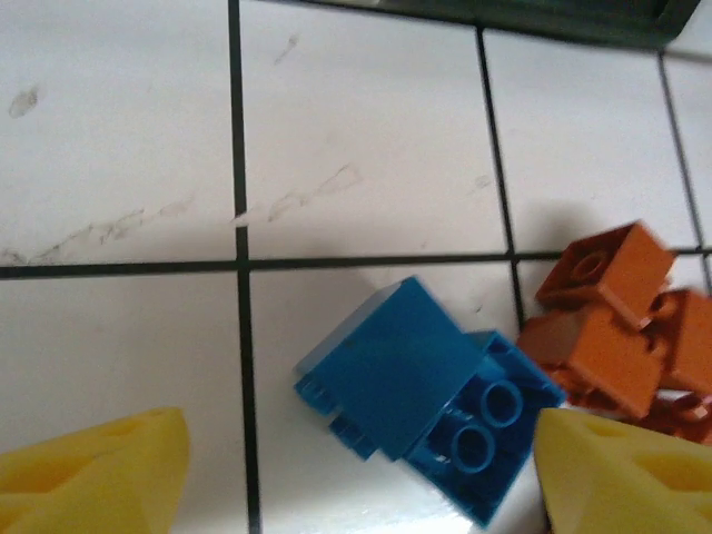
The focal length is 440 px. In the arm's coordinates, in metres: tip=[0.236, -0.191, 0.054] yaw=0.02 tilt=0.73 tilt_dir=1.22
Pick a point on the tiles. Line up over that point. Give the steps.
Tiles: at (367, 134)
Spot straight below the gripper: (332, 417)
Gap right in the image ~ 0.018 m
Gap up in the image ~ 0.096 m
Image right, in the arm's axes = (cos(yaw), sin(yaw)) = (cos(0.02), sin(0.02)) = (1.000, 0.020)
Image up, in the arm's axes = (-sin(yaw), cos(yaw)) = (-0.020, 1.000)
Move = gap right * image right + gap up * image up = 0.018 * (1.000, 0.020) + 0.096 * (-0.020, 1.000) = (0.016, 0.096) m
Target = tip + move = (0.236, -0.191) + (0.016, 0.096) = (0.252, -0.095) m
Length of the move = sqrt(0.016**2 + 0.096**2) = 0.097 m
Lined up to begin with (within 0.02 m)? 0.097 >= 0.02, so no
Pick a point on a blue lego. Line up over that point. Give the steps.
Blue lego: at (423, 389)
Spot straight below the gripper: (332, 417)
Gap right in the image ~ 0.023 m
Gap up in the image ~ 0.008 m
Image right, in the arm's axes = (cos(yaw), sin(yaw)) = (cos(0.02), sin(0.02)) = (1.000, 0.020)
Image up, in the arm's axes = (-sin(yaw), cos(yaw)) = (-0.020, 1.000)
Move = gap right * image right + gap up * image up = 0.023 * (1.000, 0.020) + 0.008 * (-0.020, 1.000) = (0.023, 0.008) m
Target = tip + move = (0.236, -0.191) + (0.023, 0.008) = (0.259, -0.183) m
Length of the move = sqrt(0.023**2 + 0.008**2) = 0.024 m
Lined up to begin with (within 0.02 m)? 0.024 >= 0.02, so no
